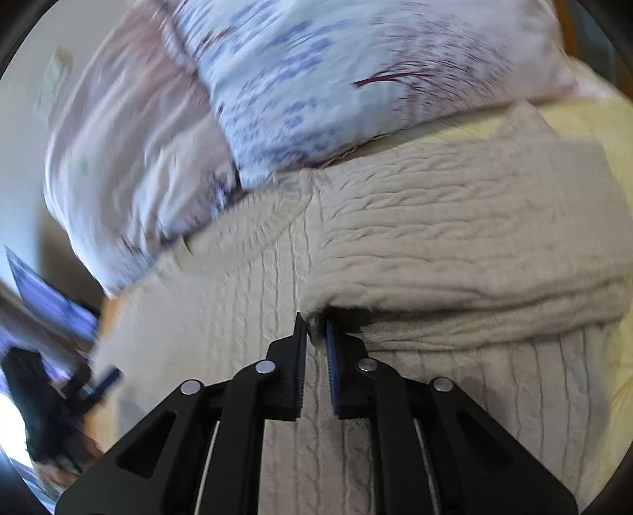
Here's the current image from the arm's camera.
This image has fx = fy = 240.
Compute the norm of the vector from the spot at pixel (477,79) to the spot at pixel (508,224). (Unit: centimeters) Around 12.7 cm.
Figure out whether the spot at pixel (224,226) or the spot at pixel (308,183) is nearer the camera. The spot at pixel (308,183).
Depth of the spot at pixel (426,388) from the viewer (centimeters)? Around 6.7 cm.
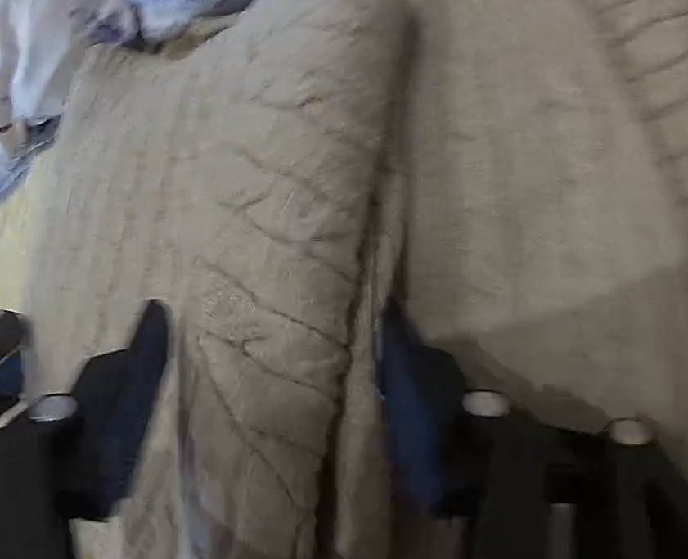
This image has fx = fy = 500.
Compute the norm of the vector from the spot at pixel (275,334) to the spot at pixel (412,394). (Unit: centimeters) Around 3.4 cm.
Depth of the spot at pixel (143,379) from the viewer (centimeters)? Around 9.9 cm.
